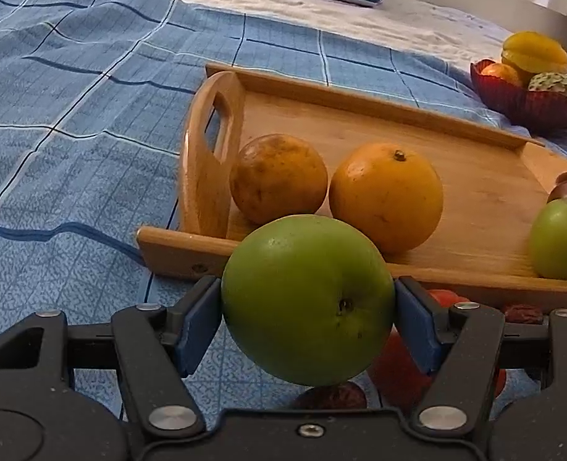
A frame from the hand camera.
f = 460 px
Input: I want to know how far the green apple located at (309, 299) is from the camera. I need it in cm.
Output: 12.8 cm
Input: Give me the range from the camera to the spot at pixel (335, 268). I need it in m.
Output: 0.130 m
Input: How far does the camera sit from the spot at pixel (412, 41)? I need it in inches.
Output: 33.7 in
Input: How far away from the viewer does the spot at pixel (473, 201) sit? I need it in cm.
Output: 34.4 cm
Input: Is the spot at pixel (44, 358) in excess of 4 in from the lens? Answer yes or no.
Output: No
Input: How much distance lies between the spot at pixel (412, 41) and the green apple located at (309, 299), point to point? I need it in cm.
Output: 86.9 cm
